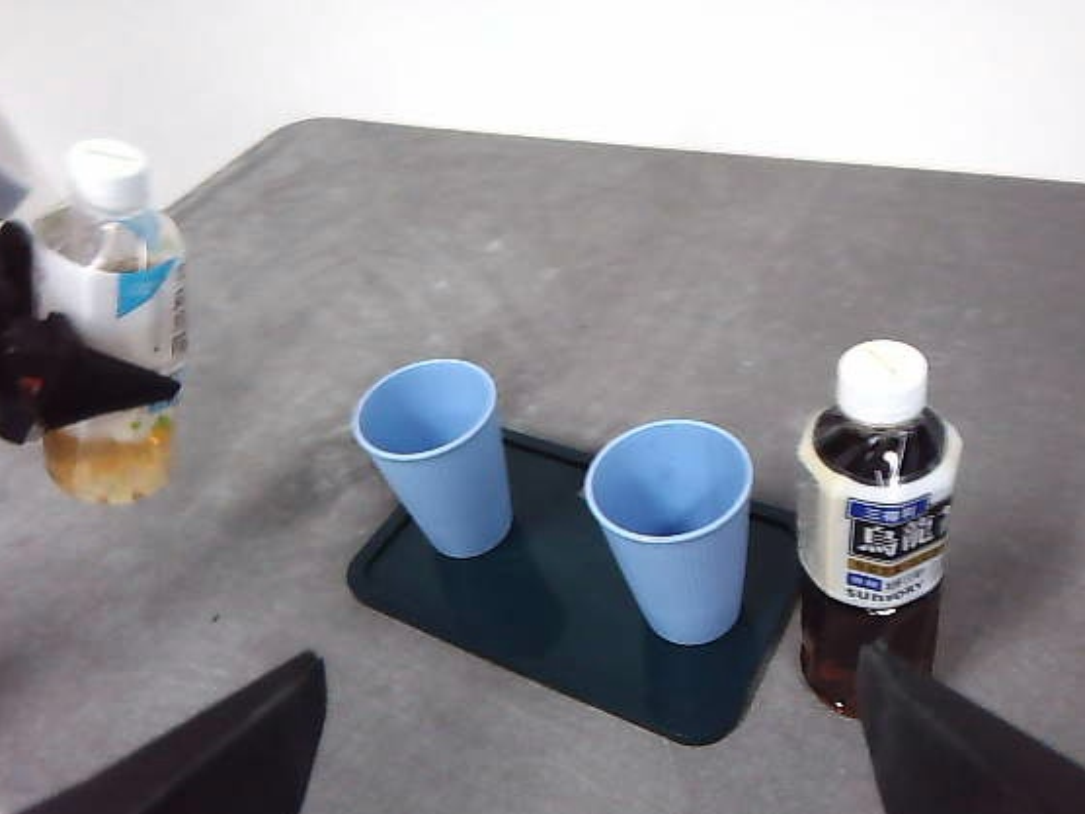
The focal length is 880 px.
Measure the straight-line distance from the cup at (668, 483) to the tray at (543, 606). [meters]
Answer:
approximately 0.109 m
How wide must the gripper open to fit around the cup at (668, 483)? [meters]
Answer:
approximately 0.071 m
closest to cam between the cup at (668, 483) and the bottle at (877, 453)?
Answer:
the bottle
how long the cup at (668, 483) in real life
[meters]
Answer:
approximately 0.122 m
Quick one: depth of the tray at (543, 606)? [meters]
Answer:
approximately 0.521 m
